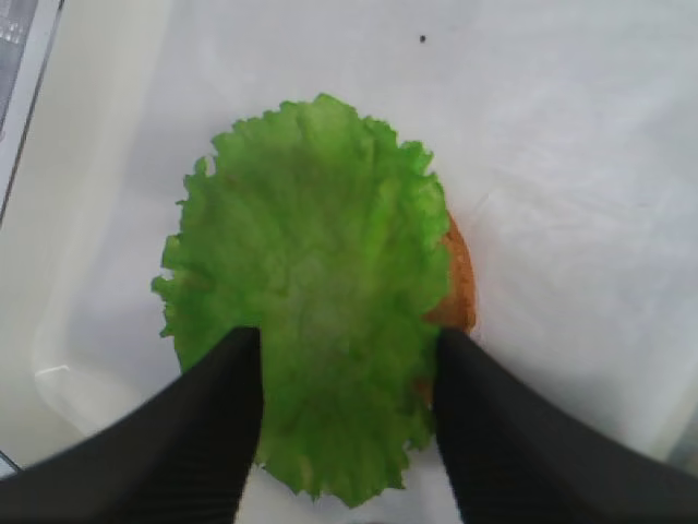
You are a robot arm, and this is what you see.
Is it the lettuce at pixel column 310, row 295 or the spot at pixel column 504, row 455 that's farther from the camera? Reply in plain English.
The lettuce at pixel column 310, row 295.
Distance from the spot at pixel column 32, row 21 to the spot at pixel column 20, row 274? Report lengths in millimeters. Roughly is fine. Reply in plain English.
Looks like 109 mm.
For this image, determine the depth of the spot at pixel column 190, row 110. Report lengths in millimeters. Roughly is fine. Reply in plain English.
198 mm from the camera.
Estimate depth: the spot at pixel column 20, row 274. Report lengths in millimeters. Roughly is fine. Reply in plain English.
Depth: 218 mm.
I'm trying to figure out if the spot at pixel column 32, row 21 or the spot at pixel column 341, row 342 is closer to the camera. Which? Reply in plain English.
I'd say the spot at pixel column 341, row 342.
Can you tell how far the spot at pixel column 495, row 467 is from the camera? Report lengths in millimeters. Roughly is fine. Reply in plain English.
The spot at pixel column 495, row 467 sits about 79 mm away.
